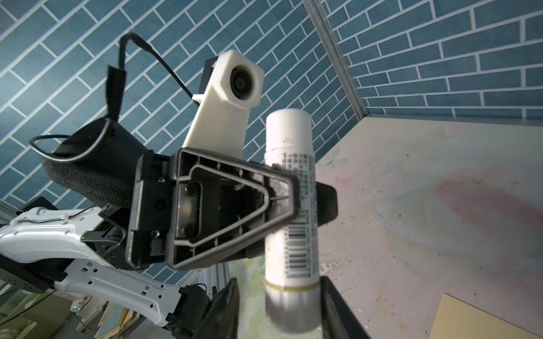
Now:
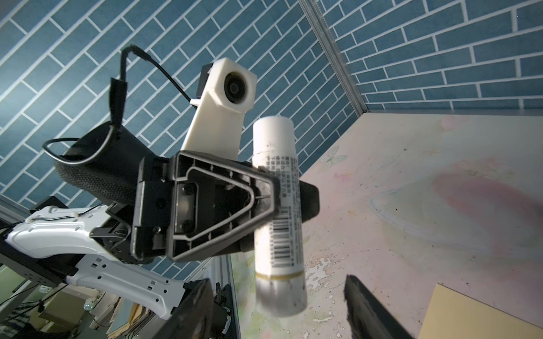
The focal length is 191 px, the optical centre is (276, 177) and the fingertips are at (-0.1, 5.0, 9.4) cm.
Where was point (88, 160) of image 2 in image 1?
[80, 157]
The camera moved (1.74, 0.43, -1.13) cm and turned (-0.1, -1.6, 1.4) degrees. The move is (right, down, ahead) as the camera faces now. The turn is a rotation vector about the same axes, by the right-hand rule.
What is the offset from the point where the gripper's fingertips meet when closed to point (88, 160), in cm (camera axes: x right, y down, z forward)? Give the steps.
In image 1: (80, 157)
Lens distortion: small
With the camera's turn undone = (80, 157) rotated by (0.1, 1.6, -1.4) degrees = (90, 162)
Parallax in x = 90 - 88 = 2 px, too small to triangulate
Estimated depth ~ 15.3 cm
Right of the camera = (x - centre x) * depth / focal length = (88 - 276) * 15.3 / 191 = -15.1 cm
Down from the camera = (y - centre y) * depth / focal length = (160 - 177) * 15.3 / 191 = -1.4 cm
From the fingertips = (right, down, depth) - fingertips = (-15.1, -1.4, 15.3) - (-0.1, 5.0, 9.4) = (-15.0, -6.4, 5.9) cm
Between the fingers? no
